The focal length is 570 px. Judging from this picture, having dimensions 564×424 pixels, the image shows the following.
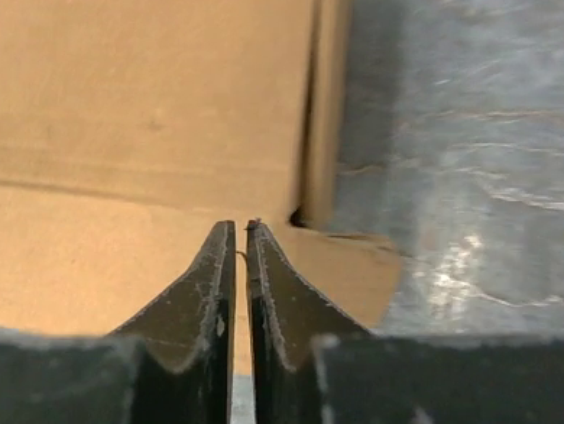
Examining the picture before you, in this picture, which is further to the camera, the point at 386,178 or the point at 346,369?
the point at 386,178

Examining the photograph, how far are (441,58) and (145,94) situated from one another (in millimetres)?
118

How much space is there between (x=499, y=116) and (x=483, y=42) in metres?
0.03

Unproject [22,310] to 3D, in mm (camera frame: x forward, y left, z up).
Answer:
(194, 90, -34)

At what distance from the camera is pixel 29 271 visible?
19.2 cm

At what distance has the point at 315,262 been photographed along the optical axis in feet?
0.59

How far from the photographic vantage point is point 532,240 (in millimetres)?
222

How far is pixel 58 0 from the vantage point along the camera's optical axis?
0.641 ft

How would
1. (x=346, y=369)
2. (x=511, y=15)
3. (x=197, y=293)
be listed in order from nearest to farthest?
(x=346, y=369)
(x=197, y=293)
(x=511, y=15)

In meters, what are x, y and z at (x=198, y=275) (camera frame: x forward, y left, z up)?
(0.107, 0.016, -0.012)

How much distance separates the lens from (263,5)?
7.08 inches

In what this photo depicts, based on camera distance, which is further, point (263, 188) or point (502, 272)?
point (502, 272)

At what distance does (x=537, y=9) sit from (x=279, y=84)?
11.2 cm

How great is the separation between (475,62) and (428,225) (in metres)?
0.07

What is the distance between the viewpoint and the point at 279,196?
0.18 meters

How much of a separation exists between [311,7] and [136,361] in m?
0.16

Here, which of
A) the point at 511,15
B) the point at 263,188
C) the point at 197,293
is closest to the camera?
the point at 197,293

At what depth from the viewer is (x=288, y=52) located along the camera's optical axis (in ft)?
0.58

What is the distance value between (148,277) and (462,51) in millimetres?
147

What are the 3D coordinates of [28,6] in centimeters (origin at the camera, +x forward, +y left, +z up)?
(19.8, 9.4, 7.6)

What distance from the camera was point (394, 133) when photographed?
22.9 centimetres

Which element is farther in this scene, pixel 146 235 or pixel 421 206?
pixel 421 206

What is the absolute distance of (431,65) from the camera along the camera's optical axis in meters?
0.23
